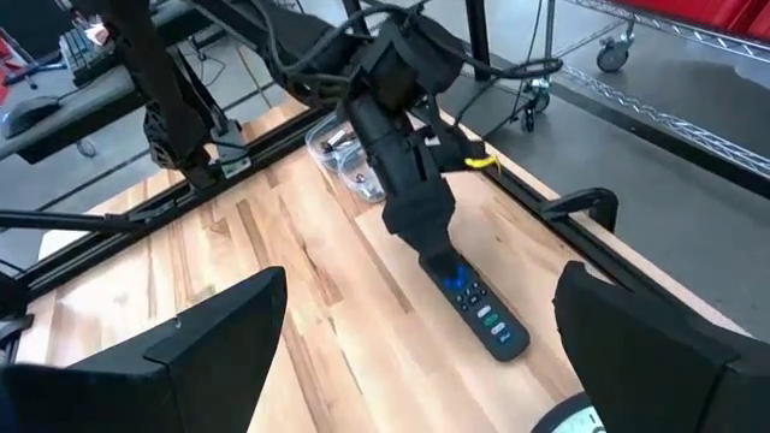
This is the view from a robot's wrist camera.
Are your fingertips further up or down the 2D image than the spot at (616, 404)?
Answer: Up.
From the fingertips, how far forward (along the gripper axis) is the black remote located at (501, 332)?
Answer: Approx. 22.0 cm.
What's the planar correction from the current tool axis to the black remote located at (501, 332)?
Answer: Right: 10.6 cm; down: 18.4 cm.
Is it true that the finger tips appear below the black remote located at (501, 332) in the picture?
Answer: No.
